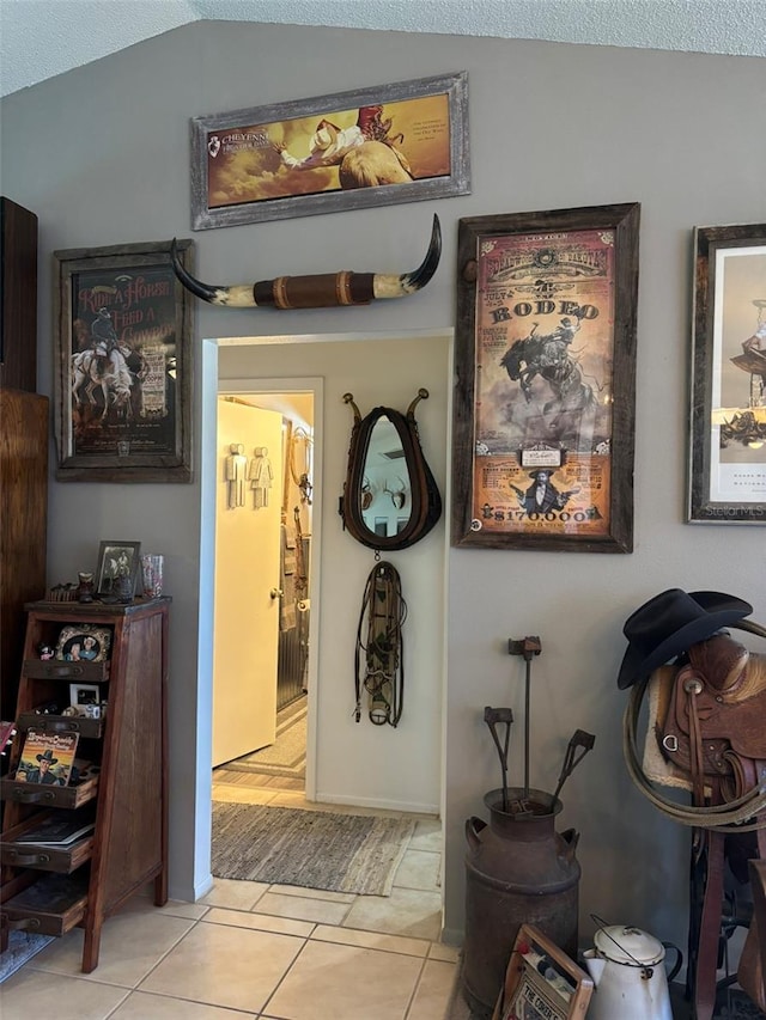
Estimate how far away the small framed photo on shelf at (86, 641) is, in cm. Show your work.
Edges: (57, 643), (111, 643)
Physical size ≈ 18.0 cm
Apparent size = 111 − 57 = 54 px
Focal length ≈ 680 px
Depth = focal length × physical size / apparent size = 680 × 18.0 / 54 = 226.7 cm
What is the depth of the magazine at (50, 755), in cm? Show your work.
Edges: (19, 758), (75, 758)
Physical size ≈ 17.8 cm
Apparent size = 75 − 19 = 56 px
Depth = focal length × physical size / apparent size = 680 × 17.8 / 56 = 216.1 cm
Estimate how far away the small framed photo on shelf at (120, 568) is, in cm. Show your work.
Edges: (118, 541), (118, 602)
Physical size ≈ 22.2 cm
Apparent size = 602 − 541 = 61 px
Depth = focal length × physical size / apparent size = 680 × 22.2 / 61 = 247.5 cm
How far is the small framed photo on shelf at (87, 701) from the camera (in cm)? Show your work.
Edges: (87, 684), (87, 717)
Physical size ≈ 11.6 cm
Apparent size = 717 − 684 = 33 px
Depth = focal length × physical size / apparent size = 680 × 11.6 / 33 = 239.0 cm
